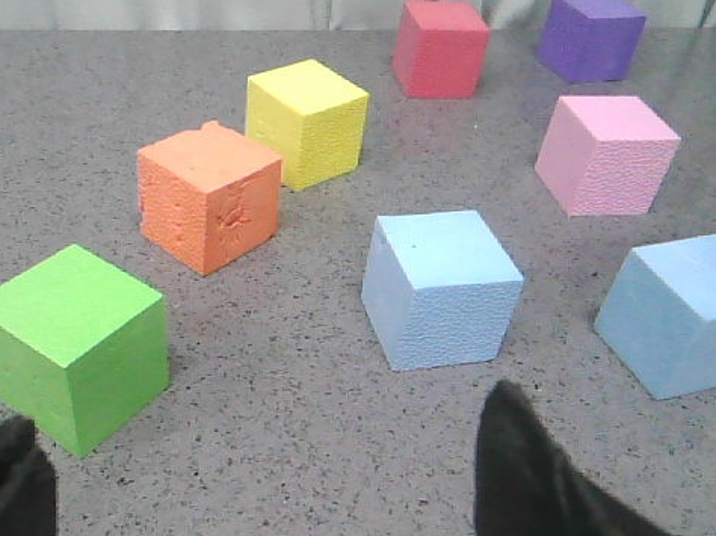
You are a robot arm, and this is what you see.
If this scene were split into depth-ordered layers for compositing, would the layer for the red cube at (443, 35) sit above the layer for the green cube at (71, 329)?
no
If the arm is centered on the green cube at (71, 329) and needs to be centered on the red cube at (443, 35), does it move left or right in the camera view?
right
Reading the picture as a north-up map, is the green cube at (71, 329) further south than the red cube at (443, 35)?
yes
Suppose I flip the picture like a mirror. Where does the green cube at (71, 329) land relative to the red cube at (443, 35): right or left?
right
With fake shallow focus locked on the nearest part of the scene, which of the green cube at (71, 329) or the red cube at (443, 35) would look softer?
the red cube
